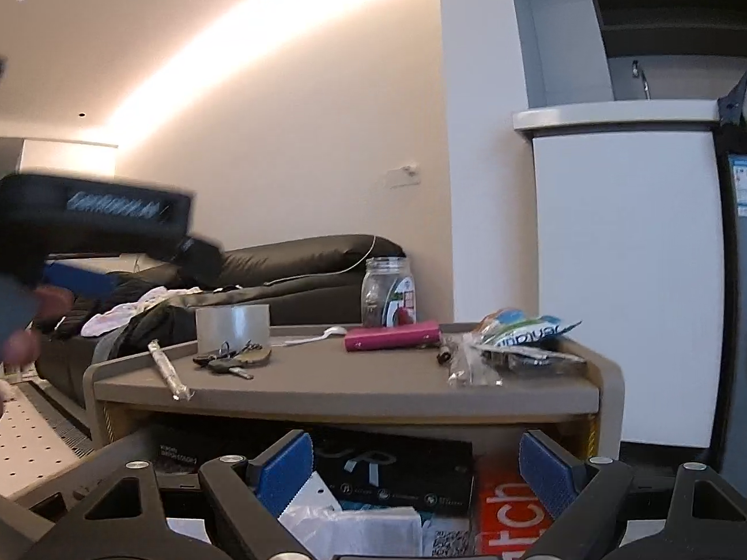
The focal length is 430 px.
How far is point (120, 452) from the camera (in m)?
0.309
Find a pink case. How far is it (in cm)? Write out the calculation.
Location: (419, 334)
Edges: (344, 342), (439, 332)
Size in the image = √((439 − 344)² + (342 − 332)²) = 96 px
Actual size ≈ 10.5 cm
Distance = focal length × actual size ÷ size in the image = 430 × 10.5 ÷ 96 = 47.0 cm
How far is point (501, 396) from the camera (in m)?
0.269
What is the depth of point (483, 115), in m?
1.130
